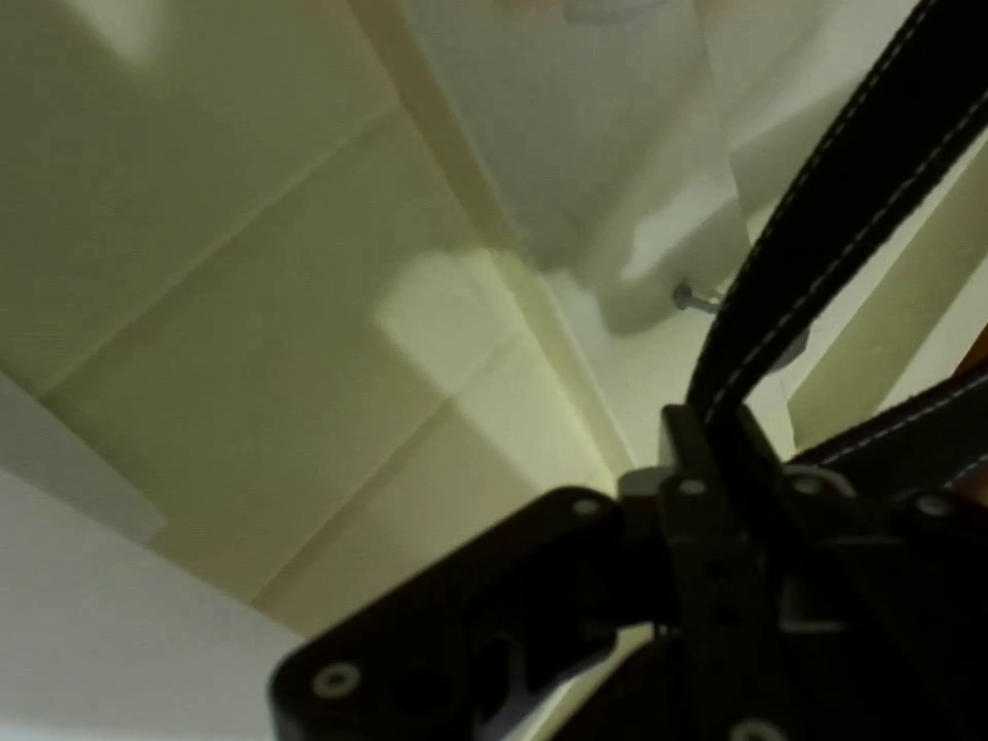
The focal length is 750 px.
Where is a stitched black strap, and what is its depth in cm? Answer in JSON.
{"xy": [968, 44], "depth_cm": 13.1}
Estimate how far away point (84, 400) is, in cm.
16.7
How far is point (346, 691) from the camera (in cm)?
8.3
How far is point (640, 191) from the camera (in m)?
0.237
